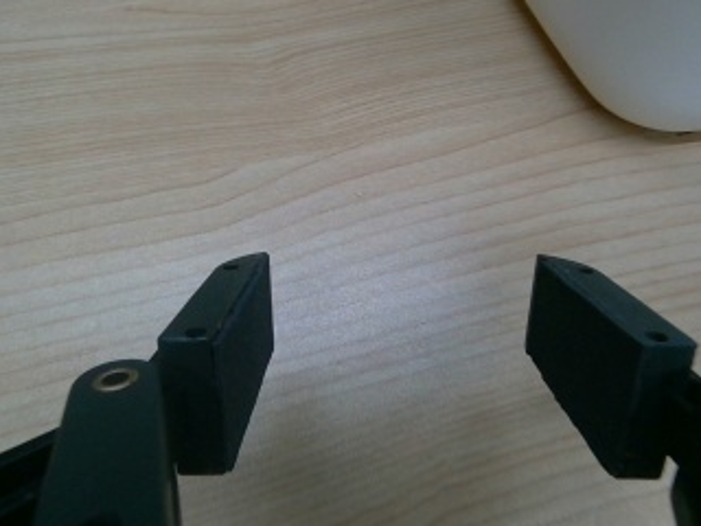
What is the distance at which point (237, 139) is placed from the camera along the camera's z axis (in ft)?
0.53

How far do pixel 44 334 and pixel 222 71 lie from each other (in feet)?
0.36

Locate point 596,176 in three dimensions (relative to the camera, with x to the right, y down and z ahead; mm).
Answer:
(81, -29, 156)

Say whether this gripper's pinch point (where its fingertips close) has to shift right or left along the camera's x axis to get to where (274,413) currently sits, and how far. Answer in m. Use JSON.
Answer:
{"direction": "left", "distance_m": 0.030}

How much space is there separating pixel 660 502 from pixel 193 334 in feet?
0.37

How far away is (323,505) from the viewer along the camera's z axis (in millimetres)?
110

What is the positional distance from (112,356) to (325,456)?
6.2 centimetres

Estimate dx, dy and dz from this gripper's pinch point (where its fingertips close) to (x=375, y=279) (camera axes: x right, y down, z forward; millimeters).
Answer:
(-3, -3, 24)

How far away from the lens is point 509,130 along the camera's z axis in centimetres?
16.5

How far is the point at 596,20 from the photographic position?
14.8cm

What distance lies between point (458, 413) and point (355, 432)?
0.03 m

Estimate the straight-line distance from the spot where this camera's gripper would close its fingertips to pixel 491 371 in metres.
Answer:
0.04

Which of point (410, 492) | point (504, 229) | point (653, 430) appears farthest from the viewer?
point (504, 229)

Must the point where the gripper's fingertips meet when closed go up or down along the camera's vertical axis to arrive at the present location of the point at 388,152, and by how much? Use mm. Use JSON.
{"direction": "up", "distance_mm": 45}

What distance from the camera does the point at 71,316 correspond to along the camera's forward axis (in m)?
0.13

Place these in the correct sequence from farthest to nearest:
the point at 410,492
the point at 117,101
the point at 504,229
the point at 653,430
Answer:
1. the point at 117,101
2. the point at 504,229
3. the point at 410,492
4. the point at 653,430

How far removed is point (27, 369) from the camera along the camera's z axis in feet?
0.41

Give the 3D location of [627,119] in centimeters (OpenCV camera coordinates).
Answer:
(9.2, -4.8, 15.6)

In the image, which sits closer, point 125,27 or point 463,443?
point 463,443

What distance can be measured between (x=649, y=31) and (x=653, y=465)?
0.12 m

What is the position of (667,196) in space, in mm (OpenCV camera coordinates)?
(103, -22, 152)

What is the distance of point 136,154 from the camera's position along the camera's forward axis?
0.518ft

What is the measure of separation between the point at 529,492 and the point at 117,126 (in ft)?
0.55

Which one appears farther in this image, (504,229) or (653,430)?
(504,229)

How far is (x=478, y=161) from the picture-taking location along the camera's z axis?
158 mm

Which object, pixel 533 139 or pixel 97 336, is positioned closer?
pixel 97 336

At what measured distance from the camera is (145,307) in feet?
0.43
